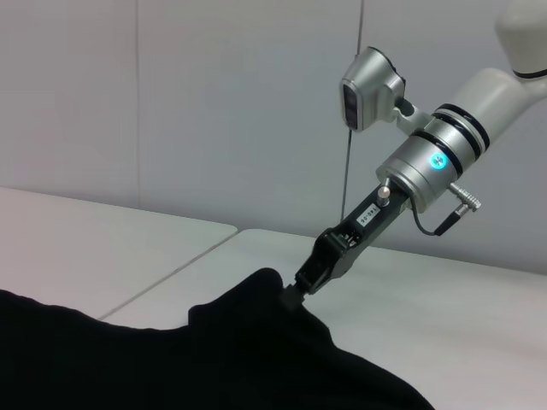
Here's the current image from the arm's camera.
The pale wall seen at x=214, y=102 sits 89 cm from the camera.
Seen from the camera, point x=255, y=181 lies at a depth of 90 cm.
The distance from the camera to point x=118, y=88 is 94 cm.
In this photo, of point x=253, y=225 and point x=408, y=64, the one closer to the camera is point x=408, y=64.
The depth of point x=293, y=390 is 42 cm.
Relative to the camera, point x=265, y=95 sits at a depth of 86 cm.
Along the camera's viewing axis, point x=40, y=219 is 87 cm out.
